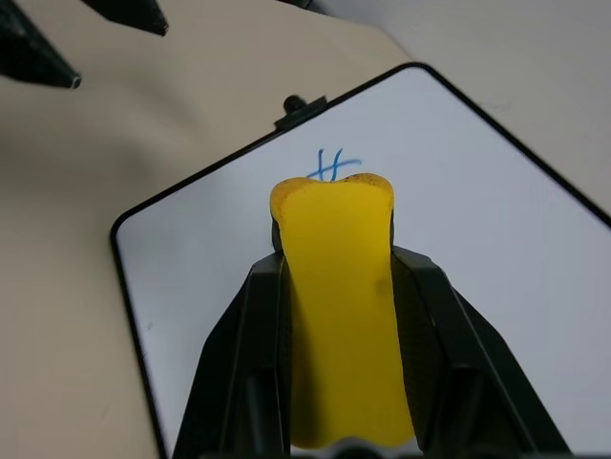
Estimate the camera's range to the point at x=155, y=19. Give it in meters. Format: JSON
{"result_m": 0.172}
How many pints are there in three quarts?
There are six pints in three quarts.
So how far away from us is the drawing at x=333, y=165 in this picture in meters? Format: JSON
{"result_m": 0.198}
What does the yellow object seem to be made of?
Foam or sponge
What's the additional depth of the eraser at x=343, y=306 compared with the point at x=441, y=364 in meters? Format: JSON
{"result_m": 0.027}
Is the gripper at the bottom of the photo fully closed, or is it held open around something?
It is held partly open, with its jaws around a yellow object.
From the camera, how far is the point at x=300, y=318 in meters? Format: JSON
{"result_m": 0.090}
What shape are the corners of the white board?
The corners of the white board are rounded.
